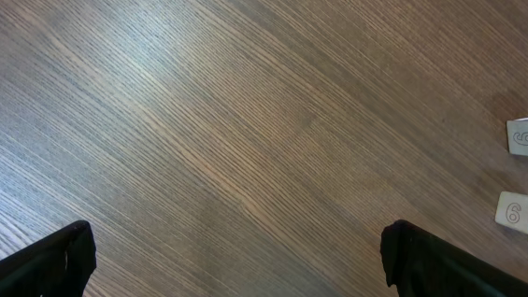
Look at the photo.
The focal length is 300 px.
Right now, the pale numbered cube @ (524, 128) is 289 millimeters from the gripper tips.
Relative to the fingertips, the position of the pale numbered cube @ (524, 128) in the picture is higher.
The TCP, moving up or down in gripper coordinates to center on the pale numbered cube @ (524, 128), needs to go 39 millimeters down.
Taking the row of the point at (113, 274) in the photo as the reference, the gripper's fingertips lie above it.
